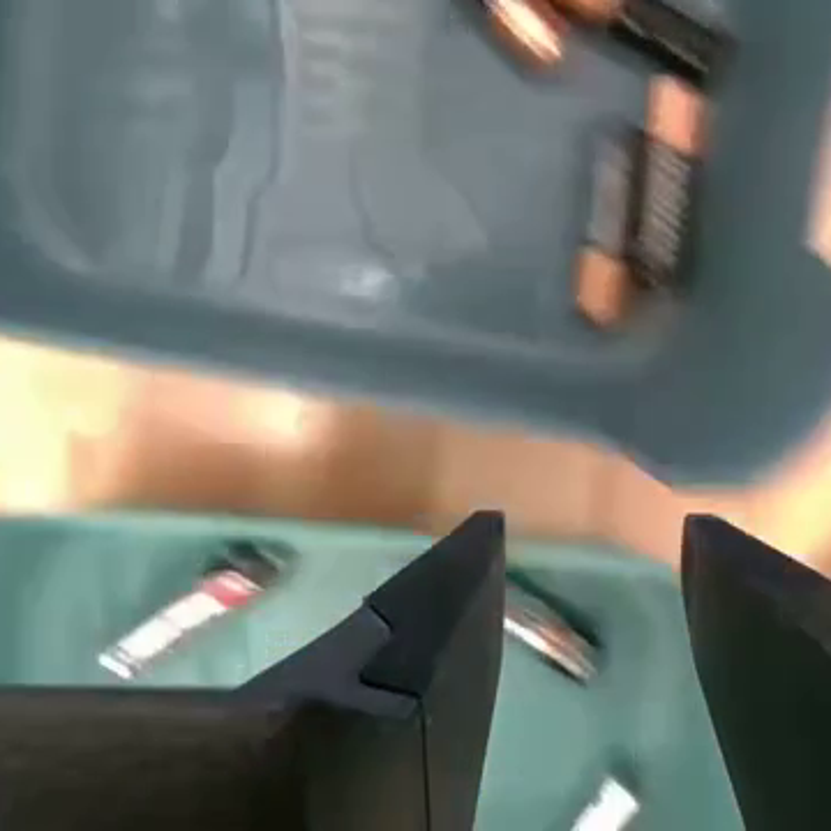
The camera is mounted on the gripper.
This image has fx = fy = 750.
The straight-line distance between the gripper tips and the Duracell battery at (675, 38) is 14.1 centimetres.
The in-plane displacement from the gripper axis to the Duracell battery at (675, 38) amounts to 2.6 centimetres right and 8.2 centimetres up.
